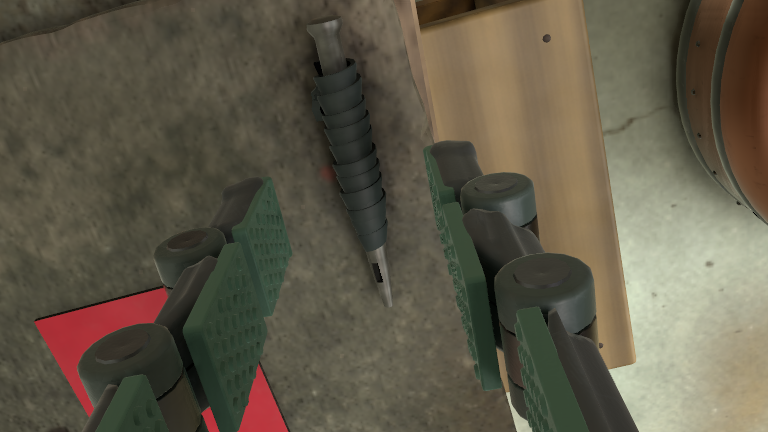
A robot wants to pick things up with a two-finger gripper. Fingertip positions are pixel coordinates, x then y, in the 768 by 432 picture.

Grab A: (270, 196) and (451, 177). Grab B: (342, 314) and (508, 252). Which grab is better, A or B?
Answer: A

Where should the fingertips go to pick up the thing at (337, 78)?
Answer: [[303, 181], [417, 157]]

